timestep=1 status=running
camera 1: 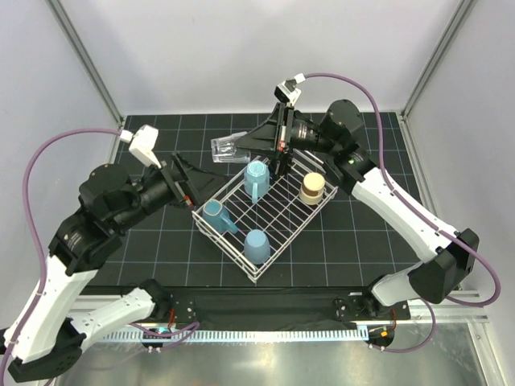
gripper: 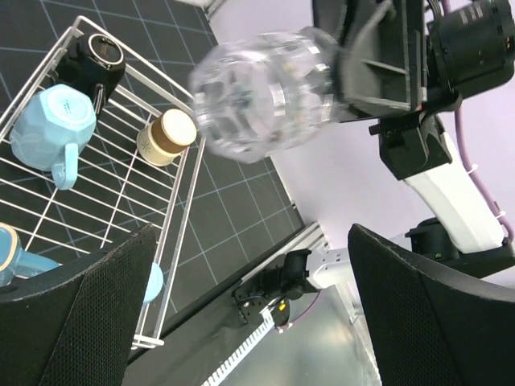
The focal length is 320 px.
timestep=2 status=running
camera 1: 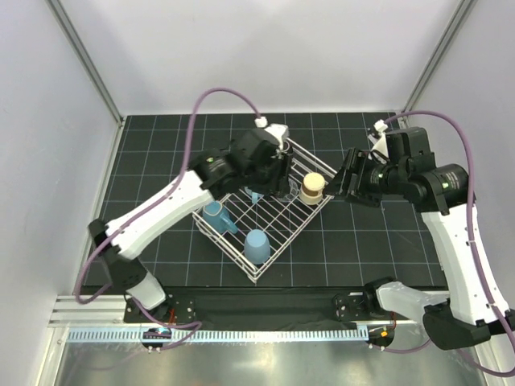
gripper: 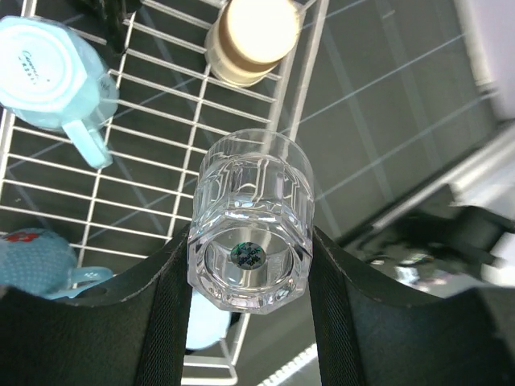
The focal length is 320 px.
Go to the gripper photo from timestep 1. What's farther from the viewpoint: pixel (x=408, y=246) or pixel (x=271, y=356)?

pixel (x=271, y=356)

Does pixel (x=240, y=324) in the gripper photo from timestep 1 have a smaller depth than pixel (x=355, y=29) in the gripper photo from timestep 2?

nope

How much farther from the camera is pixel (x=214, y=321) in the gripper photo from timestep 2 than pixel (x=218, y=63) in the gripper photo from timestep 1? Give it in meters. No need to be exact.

0.14

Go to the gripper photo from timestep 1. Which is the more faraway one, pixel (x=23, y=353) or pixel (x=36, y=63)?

pixel (x=36, y=63)

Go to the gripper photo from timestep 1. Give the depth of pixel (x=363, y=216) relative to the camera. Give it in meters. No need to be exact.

0.87

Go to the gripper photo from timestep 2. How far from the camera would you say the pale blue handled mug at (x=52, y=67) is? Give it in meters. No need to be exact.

0.21

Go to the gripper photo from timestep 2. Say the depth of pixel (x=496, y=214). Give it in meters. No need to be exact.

0.38

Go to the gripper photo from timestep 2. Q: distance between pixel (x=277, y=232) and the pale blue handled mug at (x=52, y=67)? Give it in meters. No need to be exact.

0.20

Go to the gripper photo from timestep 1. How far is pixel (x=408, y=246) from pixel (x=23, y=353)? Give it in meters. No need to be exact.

0.53

